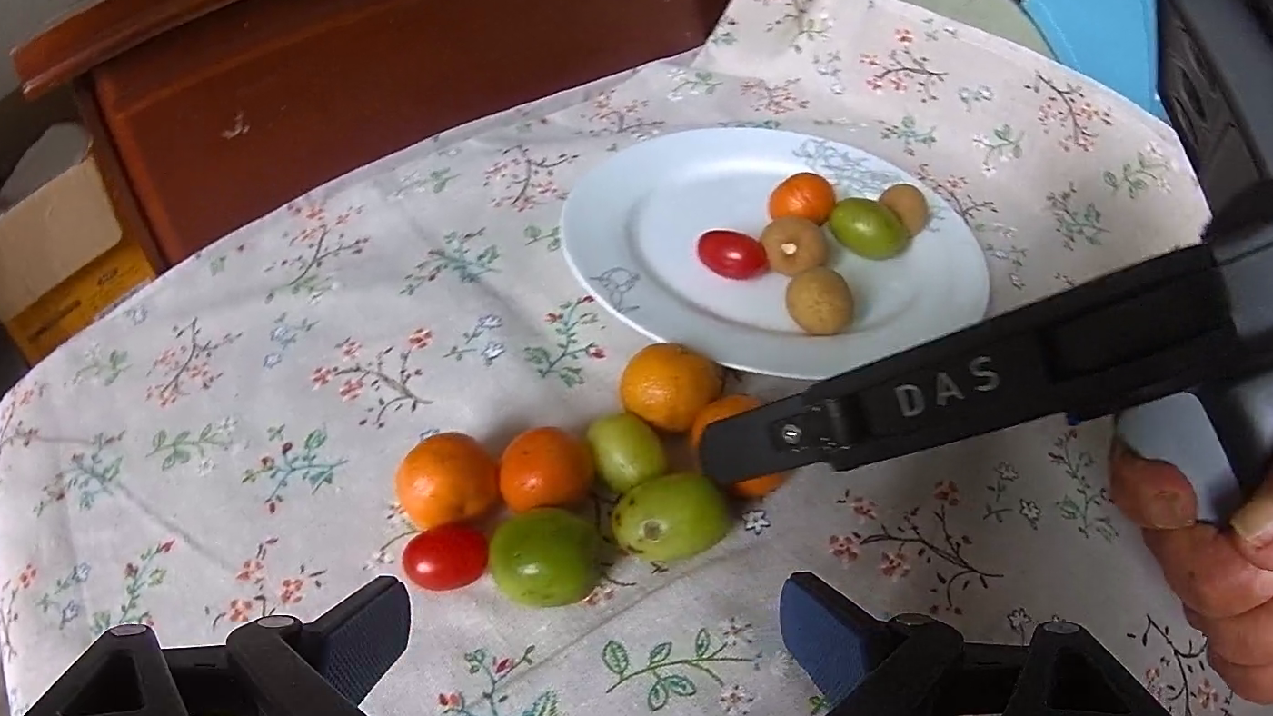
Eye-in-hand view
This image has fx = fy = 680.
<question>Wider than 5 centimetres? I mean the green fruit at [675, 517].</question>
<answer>no</answer>
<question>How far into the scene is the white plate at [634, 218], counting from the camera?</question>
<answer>32.0 centimetres</answer>
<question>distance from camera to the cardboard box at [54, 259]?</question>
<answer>35.2 centimetres</answer>
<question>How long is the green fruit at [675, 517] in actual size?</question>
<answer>3.4 centimetres</answer>
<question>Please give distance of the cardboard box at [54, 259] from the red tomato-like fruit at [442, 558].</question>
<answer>40.1 centimetres</answer>
